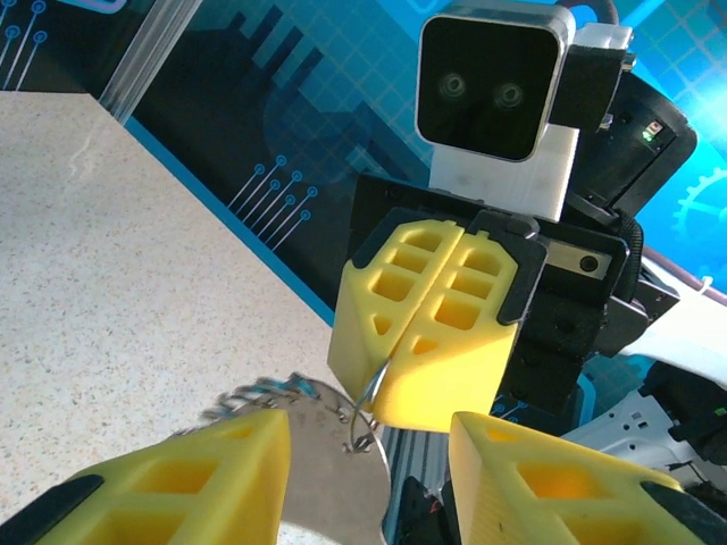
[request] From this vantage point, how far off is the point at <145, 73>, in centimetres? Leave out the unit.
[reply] 72.3
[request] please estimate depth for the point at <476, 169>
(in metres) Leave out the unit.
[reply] 0.169
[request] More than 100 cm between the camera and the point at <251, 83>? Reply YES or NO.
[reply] NO
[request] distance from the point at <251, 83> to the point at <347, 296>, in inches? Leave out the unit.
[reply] 27.1
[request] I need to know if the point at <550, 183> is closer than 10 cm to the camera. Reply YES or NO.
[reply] NO
